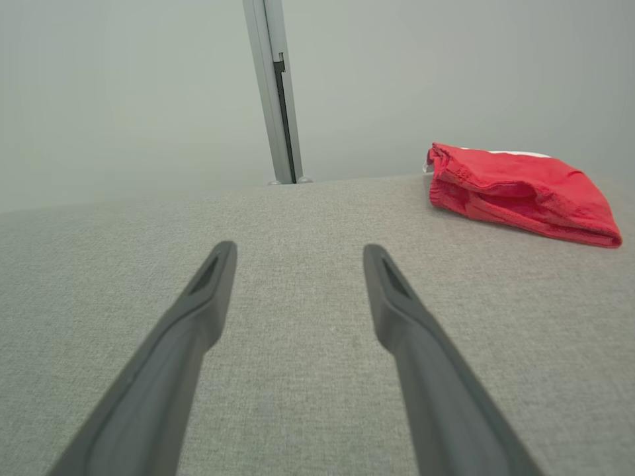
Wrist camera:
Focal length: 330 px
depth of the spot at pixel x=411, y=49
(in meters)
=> approximately 0.580 meters
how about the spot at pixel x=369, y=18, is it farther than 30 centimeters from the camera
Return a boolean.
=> true
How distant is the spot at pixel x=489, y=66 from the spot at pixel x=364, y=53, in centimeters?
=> approximately 22.9 centimeters
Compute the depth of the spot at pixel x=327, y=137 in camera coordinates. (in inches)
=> approximately 26.7 inches
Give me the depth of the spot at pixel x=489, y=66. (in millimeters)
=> approximately 587 millimeters
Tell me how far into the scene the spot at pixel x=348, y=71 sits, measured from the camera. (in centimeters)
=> approximately 60.6 centimeters
